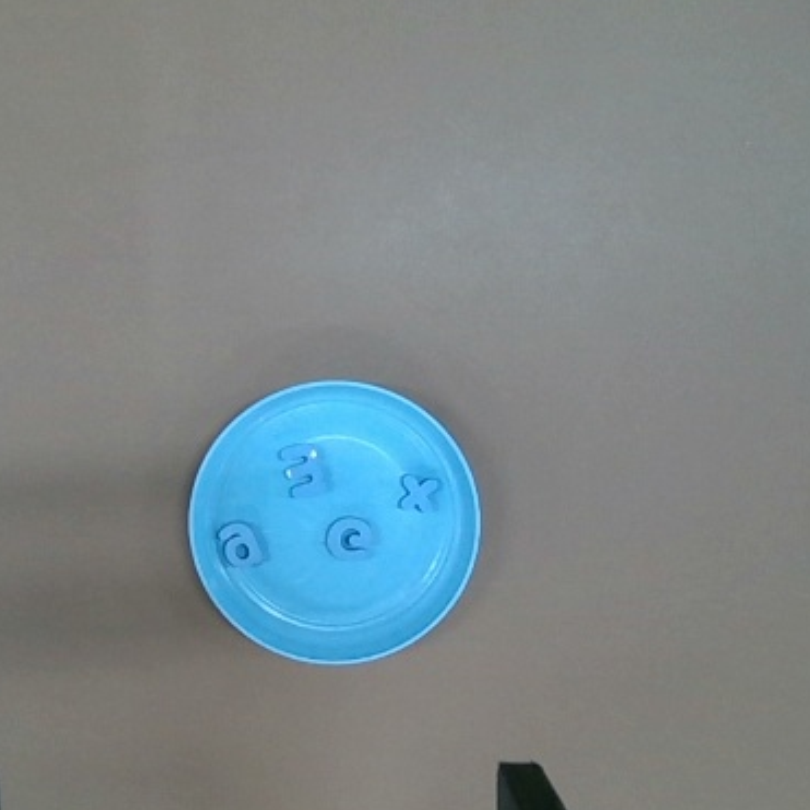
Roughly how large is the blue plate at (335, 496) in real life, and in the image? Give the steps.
Actual size ≈ 19.8 cm
Opposite edges: (188, 522), (479, 522)
Size in pixels = 479 − 188 = 291 px
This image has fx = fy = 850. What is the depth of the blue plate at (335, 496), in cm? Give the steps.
Distance from the camera = focal length × actual size / size in pixels = 850 × 19.8 / 291 = 57.8 cm
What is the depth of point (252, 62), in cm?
54.7
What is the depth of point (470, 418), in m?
0.583
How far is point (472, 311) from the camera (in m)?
0.571
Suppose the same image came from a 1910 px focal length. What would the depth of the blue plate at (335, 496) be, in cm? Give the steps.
Distance from the camera = focal length × actual size / size in pixels = 1910 × 19.8 / 291 = 130.0 cm
